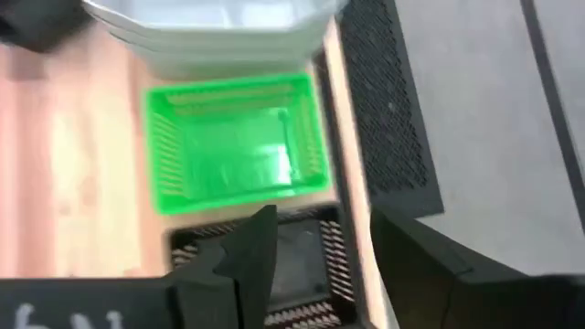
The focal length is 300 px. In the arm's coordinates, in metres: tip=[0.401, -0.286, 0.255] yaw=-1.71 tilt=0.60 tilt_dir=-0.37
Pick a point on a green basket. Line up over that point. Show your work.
Green basket: pixel (239, 153)
Where the gripper would land: (269, 227)
Error right in the image ≈ -0.039 m
Error up in the image ≈ 0.081 m
Image right, in the arm's axes = (cos(yaw), sin(yaw)) = (cos(-1.71), sin(-1.71)) = (-0.139, -0.990)
Image up, in the arm's axes = (-sin(yaw), cos(yaw)) = (0.990, -0.139)
Move = error right · image right + error up · image up = -0.039 · (-0.139, -0.990) + 0.081 · (0.990, -0.139) = (0.086, 0.027) m
Goal = tip + move = (0.401, -0.286) + (0.086, 0.027) = (0.487, -0.259) m
Length of the move = √(0.086² + 0.027²) = 0.090 m
Lined up before moving (within 0.02 m)? 0.090 ≥ 0.02, so no
